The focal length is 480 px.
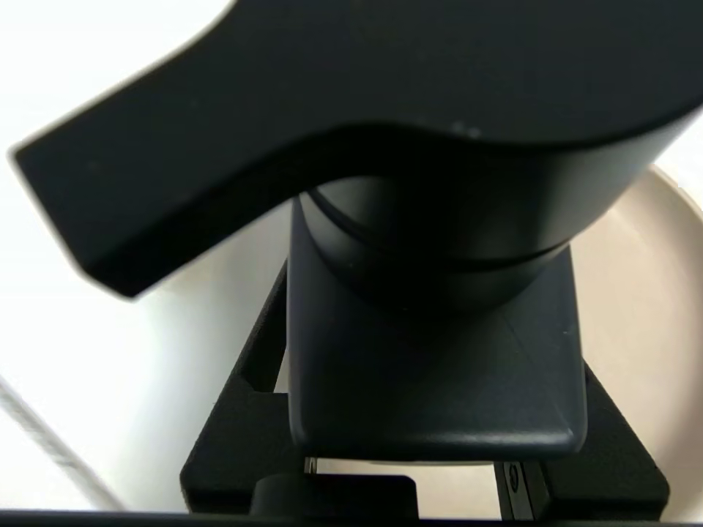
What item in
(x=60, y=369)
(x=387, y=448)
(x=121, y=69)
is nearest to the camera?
(x=387, y=448)

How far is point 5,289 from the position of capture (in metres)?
0.275

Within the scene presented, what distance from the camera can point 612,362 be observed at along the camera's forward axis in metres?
0.244

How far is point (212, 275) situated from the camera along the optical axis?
0.886 ft

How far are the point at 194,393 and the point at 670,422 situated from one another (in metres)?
0.247

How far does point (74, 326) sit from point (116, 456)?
0.248 ft

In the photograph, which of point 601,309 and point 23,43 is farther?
point 23,43

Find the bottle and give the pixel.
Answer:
(430, 366)

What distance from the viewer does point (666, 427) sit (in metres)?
0.237

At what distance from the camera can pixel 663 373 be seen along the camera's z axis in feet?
0.794

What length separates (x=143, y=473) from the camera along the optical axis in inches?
9.79

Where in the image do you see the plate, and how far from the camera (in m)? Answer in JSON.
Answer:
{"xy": [679, 329], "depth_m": 0.239}

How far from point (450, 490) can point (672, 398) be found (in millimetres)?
123

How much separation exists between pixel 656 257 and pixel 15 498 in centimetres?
36.2

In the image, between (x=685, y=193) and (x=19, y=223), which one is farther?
(x=19, y=223)

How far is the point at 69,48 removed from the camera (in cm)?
30.8

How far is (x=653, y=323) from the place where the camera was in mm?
244

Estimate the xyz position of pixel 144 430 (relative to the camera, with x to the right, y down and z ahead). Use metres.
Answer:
(-0.111, 0.090, 0.253)

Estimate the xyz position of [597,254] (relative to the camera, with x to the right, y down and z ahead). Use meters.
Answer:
(0.133, -0.005, 0.255)
